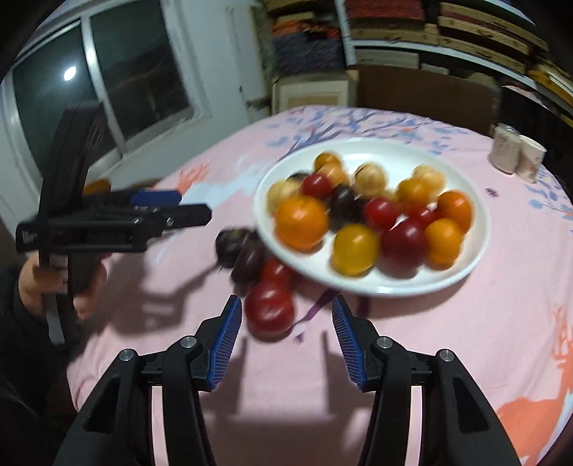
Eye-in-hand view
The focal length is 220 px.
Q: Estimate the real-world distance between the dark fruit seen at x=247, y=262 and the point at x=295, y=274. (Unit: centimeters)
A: 4.8
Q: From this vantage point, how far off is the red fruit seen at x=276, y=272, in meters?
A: 0.170
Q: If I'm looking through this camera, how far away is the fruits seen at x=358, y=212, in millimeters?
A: 192
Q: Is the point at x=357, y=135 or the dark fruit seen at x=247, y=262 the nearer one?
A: dark fruit seen at x=247, y=262
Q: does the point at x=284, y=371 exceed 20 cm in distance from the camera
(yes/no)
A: no
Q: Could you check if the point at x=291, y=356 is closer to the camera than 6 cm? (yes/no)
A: no
